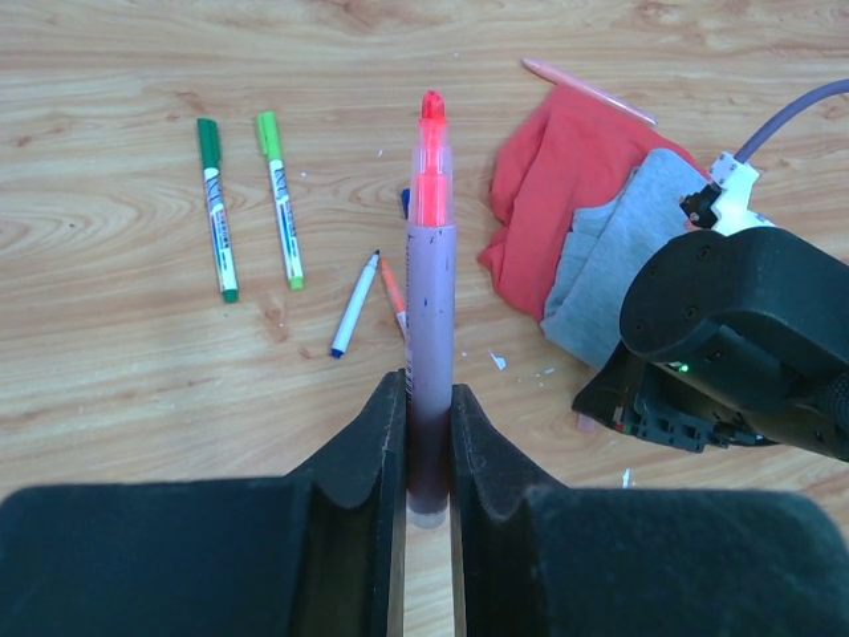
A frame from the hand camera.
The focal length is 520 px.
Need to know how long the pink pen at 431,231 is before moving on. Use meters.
About 0.100 meters, I think.
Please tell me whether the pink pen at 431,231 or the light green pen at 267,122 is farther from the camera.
It's the light green pen.
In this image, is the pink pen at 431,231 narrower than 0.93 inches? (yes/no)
yes
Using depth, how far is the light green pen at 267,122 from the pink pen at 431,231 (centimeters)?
That's roughly 33.5 centimeters.
